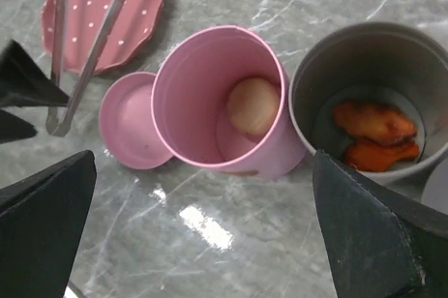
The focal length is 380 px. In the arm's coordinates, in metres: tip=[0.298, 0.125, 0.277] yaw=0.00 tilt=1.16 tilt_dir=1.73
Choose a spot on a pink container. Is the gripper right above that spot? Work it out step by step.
Pink container: at (198, 75)
Going straight down, the gripper lands at: (298, 193)
Offset right in the image ≈ -0.069 m
Offset up in the image ≈ 0.099 m
Image right, in the arm's axes = (cos(yaw), sin(yaw)) = (cos(0.00), sin(0.00)) = (1.000, 0.000)
Image up, in the arm's axes = (-sin(yaw), cos(yaw)) = (0.000, 1.000)
Move = offset right · image right + offset up · image up = -0.069 · (1.000, 0.000) + 0.099 · (0.000, 1.000) = (-0.069, 0.099) m
New position = tip + move = (0.298, 0.125) + (-0.069, 0.099) = (0.229, 0.224) m
Length of the move = √((-0.069)² + 0.099²) = 0.121 m
Lined up (within 0.02 m)? 0.121 ≥ 0.02, so no
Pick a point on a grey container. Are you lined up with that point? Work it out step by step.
Grey container: at (380, 62)
Going straight down, the gripper lands at: (298, 193)
Offset right in the image ≈ 0.083 m
Offset up in the image ≈ 0.099 m
Image right, in the arm's axes = (cos(yaw), sin(yaw)) = (cos(0.00), sin(0.00)) = (1.000, 0.000)
Image up, in the arm's axes = (-sin(yaw), cos(yaw)) = (0.000, 1.000)
Move = offset right · image right + offset up · image up = 0.083 · (1.000, 0.000) + 0.099 · (0.000, 1.000) = (0.083, 0.099) m
New position = tip + move = (0.298, 0.125) + (0.083, 0.099) = (0.381, 0.224) m
Length of the move = √(0.083² + 0.099²) = 0.129 m
Lined up (within 0.02 m)? 0.129 ≥ 0.02, so no
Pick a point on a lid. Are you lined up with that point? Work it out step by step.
Lid: at (132, 138)
Going straight down, the gripper lands at: (298, 193)
Offset right in the image ≈ -0.197 m
Offset up in the image ≈ 0.067 m
Image right, in the arm's axes = (cos(yaw), sin(yaw)) = (cos(0.00), sin(0.00)) = (1.000, 0.000)
Image up, in the arm's axes = (-sin(yaw), cos(yaw)) = (0.000, 1.000)
Move = offset right · image right + offset up · image up = -0.197 · (1.000, 0.000) + 0.067 · (0.000, 1.000) = (-0.197, 0.067) m
New position = tip + move = (0.298, 0.125) + (-0.197, 0.067) = (0.101, 0.192) m
Length of the move = √((-0.197)² + 0.067²) = 0.208 m
Lined up (within 0.02 m)? 0.208 ≥ 0.02, so no
